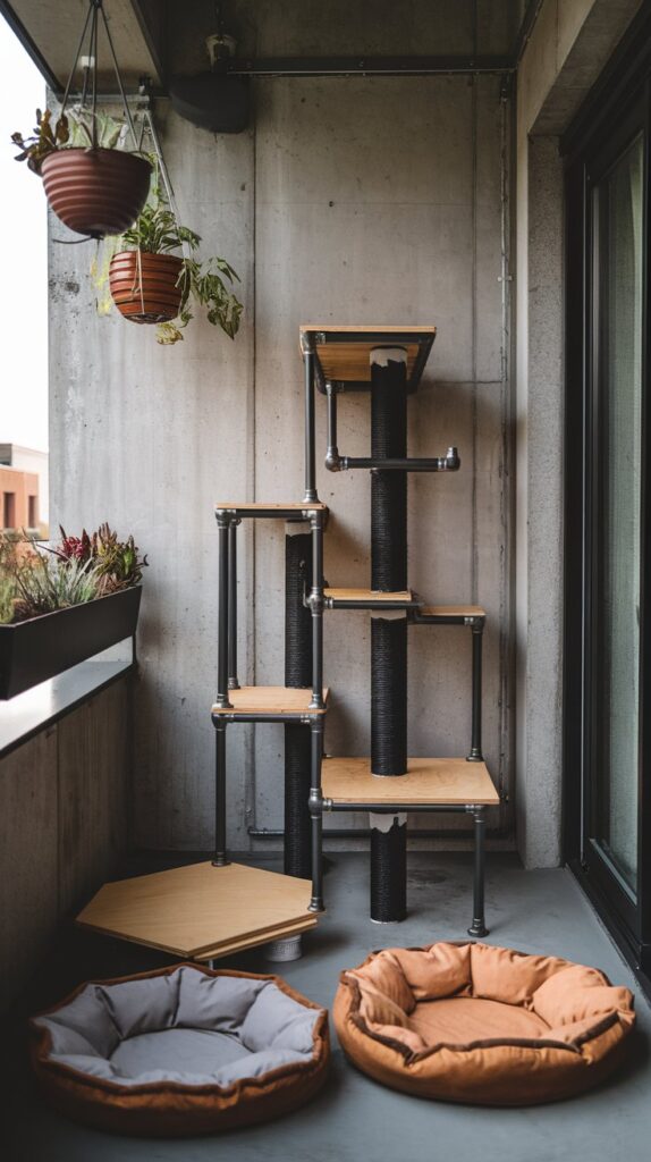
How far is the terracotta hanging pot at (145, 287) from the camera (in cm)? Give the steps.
Opposite edges: (144, 251), (144, 324)
Actual size ~ 25.9 cm
Apparent size = 324 - 251 = 73 px
Focal length ~ 1000 px
Distance = focal length * actual size / apparent size = 1000 * 25.9 / 73 = 354.8 cm
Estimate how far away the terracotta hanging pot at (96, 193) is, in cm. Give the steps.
Opposite edges: (42, 187), (150, 187)
Actual size ~ 30.3 cm
Apparent size = 150 - 42 = 108 px
Distance = focal length * actual size / apparent size = 1000 * 30.3 / 108 = 280.6 cm
